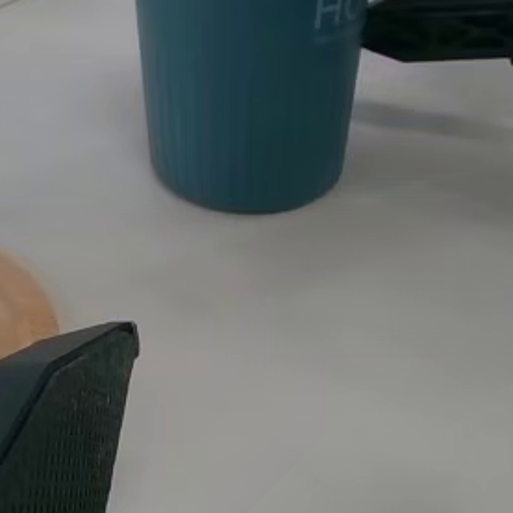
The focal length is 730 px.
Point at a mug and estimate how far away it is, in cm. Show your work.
Position in the image: (250, 37)
Endpoints: (139, 43), (360, 43)
Span in pixels = 360 − 139 = 221 px
Actual span ≈ 7.5 cm
Depth = focal length × actual span / span in pixels = 730 × 7.5 / 221 = 24.8 cm
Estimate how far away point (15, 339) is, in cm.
20.6
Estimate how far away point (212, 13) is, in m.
0.222
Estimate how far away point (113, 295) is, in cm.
23.2
